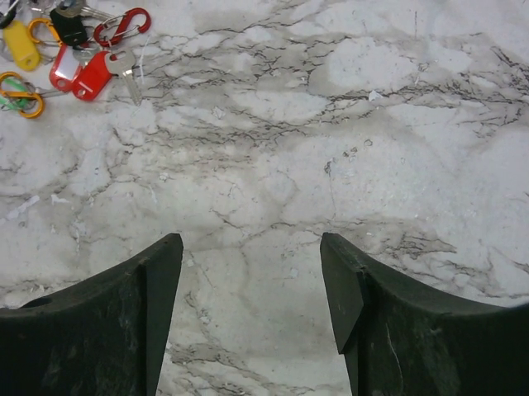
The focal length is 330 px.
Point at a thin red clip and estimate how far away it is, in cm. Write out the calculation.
Location: (121, 32)
Edge pixels: (95, 41), (149, 15)
Size in pixels = sqrt((149 - 95)**2 + (41 - 15)**2) = 60 px
True size ~ 5.1 cm
Depth = focal length * true size / size in pixels = 330 * 5.1 / 60 = 28.0 cm
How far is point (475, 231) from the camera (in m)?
0.234
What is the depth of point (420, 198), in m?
0.240
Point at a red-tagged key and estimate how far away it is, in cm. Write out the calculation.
Location: (91, 82)
Edge pixels: (84, 67), (105, 84)
Size in pixels = sqrt((105 - 84)**2 + (84 - 67)**2) = 27 px
True size ~ 2.3 cm
Depth = focal length * true size / size in pixels = 330 * 2.3 / 27 = 28.1 cm
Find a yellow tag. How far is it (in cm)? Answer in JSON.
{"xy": [22, 49], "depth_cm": 28.5}
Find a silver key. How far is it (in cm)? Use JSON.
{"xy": [121, 66], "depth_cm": 27.6}
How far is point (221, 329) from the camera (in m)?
0.253
